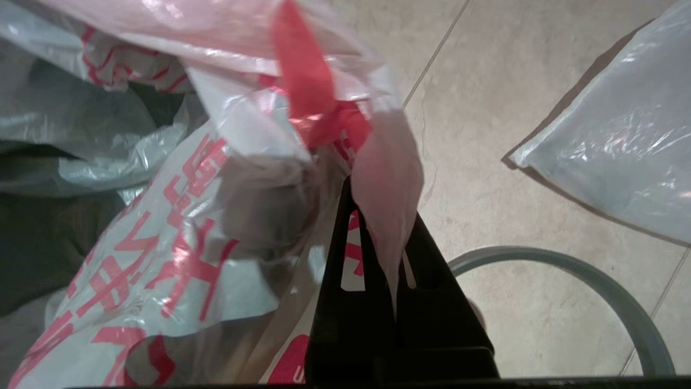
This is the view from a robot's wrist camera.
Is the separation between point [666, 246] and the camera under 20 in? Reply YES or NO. YES
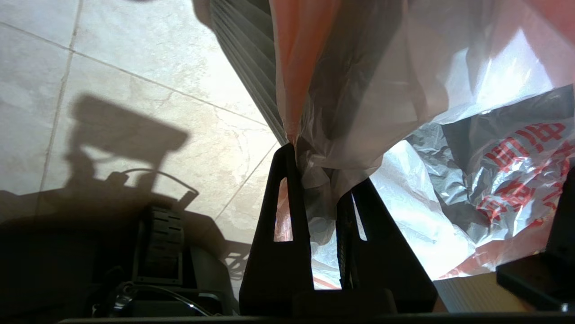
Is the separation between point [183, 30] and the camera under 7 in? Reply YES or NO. NO
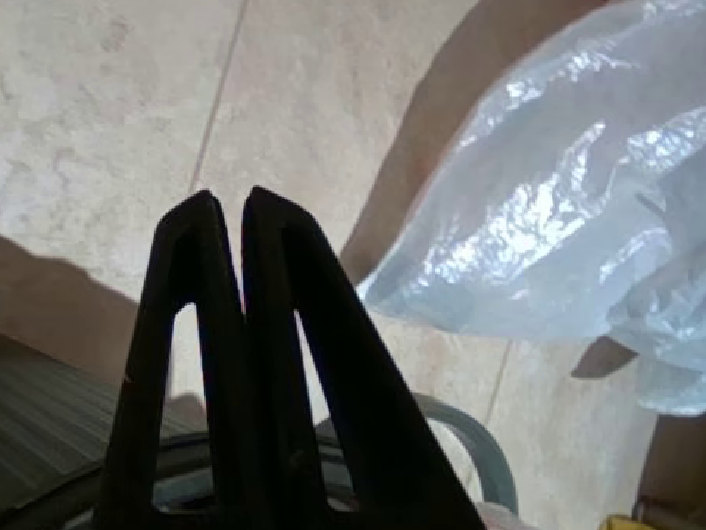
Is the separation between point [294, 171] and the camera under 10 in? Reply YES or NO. NO
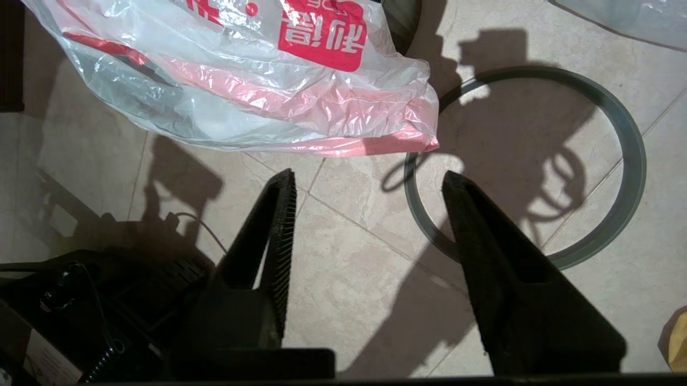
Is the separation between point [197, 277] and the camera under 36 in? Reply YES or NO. YES
